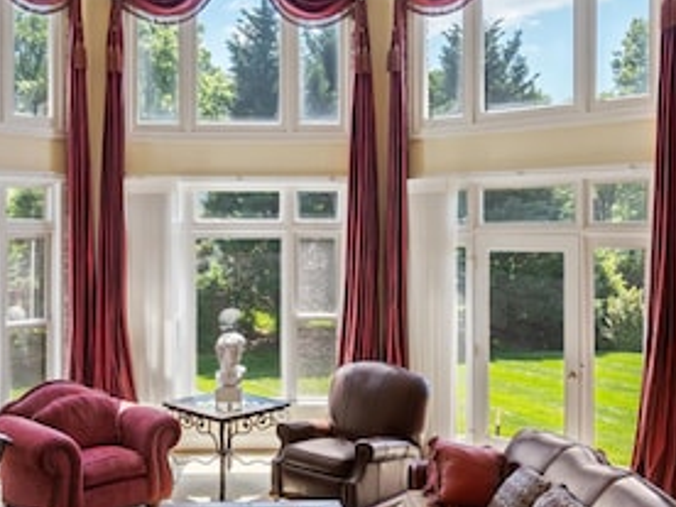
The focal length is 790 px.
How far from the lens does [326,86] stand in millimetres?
6880

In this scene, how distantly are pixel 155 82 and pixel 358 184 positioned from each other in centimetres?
199

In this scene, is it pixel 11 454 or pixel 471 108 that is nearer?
pixel 11 454

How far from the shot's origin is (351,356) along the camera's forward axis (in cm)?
657

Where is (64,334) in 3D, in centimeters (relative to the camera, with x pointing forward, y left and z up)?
(629, 225, -66)

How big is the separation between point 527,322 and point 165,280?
292 cm

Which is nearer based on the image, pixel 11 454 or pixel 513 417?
pixel 11 454

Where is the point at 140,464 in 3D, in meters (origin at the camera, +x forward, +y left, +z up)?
(5.34, 1.36, -1.44)

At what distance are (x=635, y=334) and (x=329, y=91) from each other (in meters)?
3.10

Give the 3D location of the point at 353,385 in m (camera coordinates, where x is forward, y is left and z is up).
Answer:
(5.99, -0.10, -0.98)

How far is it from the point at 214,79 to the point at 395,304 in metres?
2.49

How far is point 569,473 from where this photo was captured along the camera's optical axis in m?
4.20

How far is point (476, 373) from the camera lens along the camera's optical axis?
650 centimetres

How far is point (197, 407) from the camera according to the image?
224 inches

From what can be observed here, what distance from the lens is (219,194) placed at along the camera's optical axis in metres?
6.84

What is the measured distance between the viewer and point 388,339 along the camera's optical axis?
6.53 m

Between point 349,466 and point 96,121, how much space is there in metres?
3.47

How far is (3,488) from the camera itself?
506cm

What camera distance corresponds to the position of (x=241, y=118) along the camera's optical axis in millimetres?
6828

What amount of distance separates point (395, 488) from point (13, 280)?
11.1 feet
